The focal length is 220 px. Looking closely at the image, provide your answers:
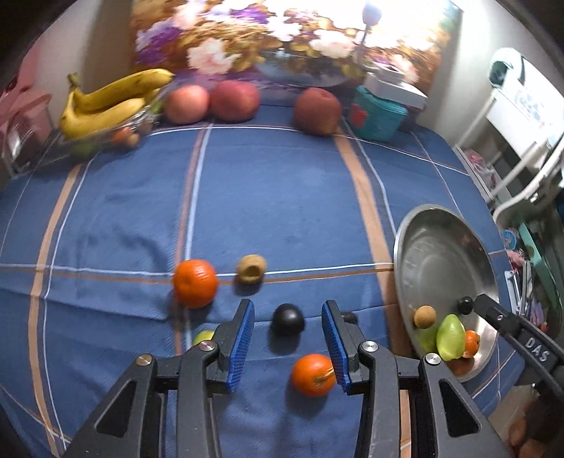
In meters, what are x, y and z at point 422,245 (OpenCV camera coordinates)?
(0.180, -0.002, 0.244)

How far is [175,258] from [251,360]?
11.4 centimetres

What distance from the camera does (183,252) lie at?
0.617 ft

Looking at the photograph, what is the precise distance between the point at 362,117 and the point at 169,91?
1.048ft

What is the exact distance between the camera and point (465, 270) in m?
0.246

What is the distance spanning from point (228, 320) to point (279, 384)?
0.229 feet

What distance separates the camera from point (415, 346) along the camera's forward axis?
0.154 meters

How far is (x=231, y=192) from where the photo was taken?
0.225 metres

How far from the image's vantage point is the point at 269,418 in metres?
0.138

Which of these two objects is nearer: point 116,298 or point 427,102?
point 116,298

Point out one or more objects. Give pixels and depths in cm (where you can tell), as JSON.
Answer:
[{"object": "green fruit", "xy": [203, 336]}, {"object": "blue checked cloth", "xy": [264, 197], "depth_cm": 22.9}, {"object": "tangerine", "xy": [195, 283], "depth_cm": 15.0}, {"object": "brown fruit", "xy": [251, 268], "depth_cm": 17.6}, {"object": "dark plum", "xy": [287, 320], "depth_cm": 16.3}, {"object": "stem", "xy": [322, 377], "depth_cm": 13.6}]

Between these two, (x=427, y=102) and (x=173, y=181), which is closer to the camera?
(x=173, y=181)

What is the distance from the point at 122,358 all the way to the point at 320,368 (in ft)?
0.561

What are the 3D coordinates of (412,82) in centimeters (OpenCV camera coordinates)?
(25.6, -33.4, 28.3)

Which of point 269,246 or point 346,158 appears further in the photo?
point 346,158

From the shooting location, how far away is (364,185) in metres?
0.262

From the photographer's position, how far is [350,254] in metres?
0.218

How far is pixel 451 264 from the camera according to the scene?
24.4 cm
